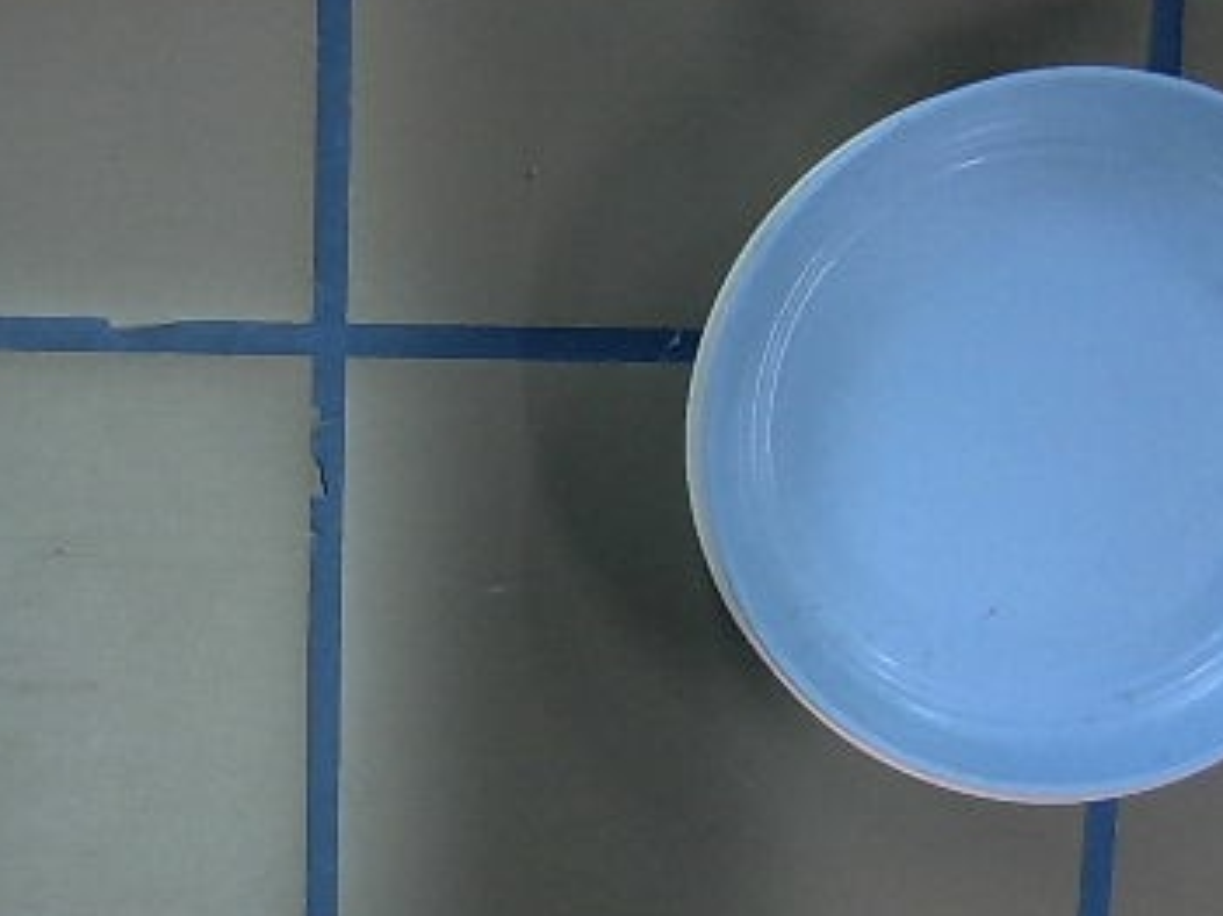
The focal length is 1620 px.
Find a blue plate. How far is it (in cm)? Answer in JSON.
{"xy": [1060, 444], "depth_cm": 47.9}
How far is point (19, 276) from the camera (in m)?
0.47
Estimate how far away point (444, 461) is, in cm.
48.0
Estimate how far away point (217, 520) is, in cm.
48.0
